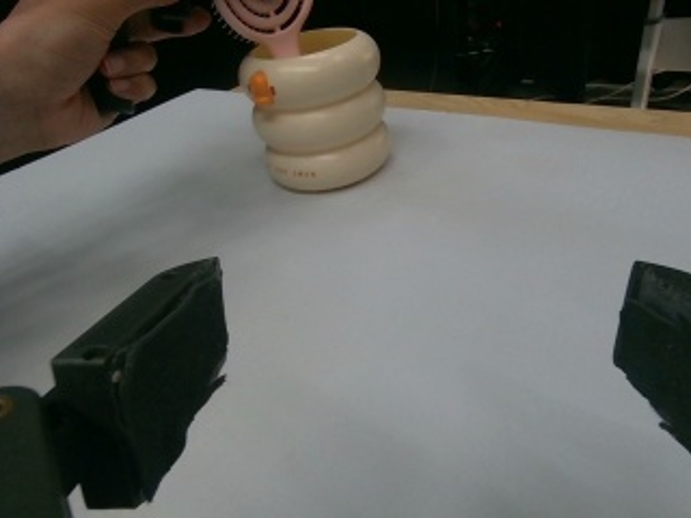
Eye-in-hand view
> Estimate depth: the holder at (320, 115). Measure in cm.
That's 32.1 cm.
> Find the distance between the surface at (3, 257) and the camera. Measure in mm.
Depth: 374 mm.
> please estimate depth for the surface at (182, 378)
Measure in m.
0.077 m.
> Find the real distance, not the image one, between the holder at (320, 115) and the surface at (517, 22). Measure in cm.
Approximately 185.7 cm.
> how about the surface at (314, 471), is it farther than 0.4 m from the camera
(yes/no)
no
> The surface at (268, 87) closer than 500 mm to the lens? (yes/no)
yes
